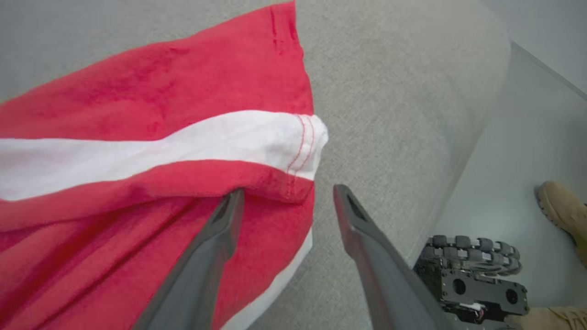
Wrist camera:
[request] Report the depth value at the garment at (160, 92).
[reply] ~15.8 centimeters
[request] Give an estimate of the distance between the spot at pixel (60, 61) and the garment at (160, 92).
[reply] ~10.3 centimeters
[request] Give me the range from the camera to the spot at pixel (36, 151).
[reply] ~11.7 centimeters
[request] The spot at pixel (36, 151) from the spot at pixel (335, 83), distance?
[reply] ~21.7 centimeters
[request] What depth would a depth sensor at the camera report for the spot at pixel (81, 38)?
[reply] ~19.1 centimeters
